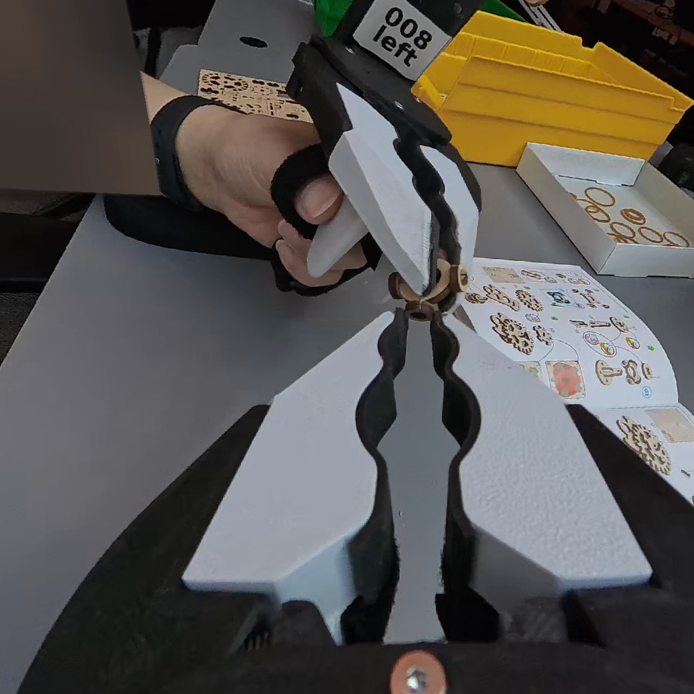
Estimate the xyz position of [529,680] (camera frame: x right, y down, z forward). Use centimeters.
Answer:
(2.0, 3.5, 4.7)

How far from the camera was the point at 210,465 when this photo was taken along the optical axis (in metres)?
0.087

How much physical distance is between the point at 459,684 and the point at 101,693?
0.130ft

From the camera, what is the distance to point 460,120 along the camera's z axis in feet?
1.506

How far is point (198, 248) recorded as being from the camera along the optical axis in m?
0.328

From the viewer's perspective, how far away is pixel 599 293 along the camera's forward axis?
13.67 inches

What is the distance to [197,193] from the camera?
291 mm

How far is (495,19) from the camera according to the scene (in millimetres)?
570

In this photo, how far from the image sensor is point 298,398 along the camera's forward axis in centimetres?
10.0

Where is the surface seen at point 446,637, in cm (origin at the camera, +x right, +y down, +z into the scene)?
(4.1, 11.5, 18.2)

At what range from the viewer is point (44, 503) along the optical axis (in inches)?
8.18

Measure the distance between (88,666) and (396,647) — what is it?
0.036 m

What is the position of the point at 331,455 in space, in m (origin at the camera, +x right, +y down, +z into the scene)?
(-0.002, 0.019, 0.085)

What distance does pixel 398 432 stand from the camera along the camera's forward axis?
24.8 centimetres
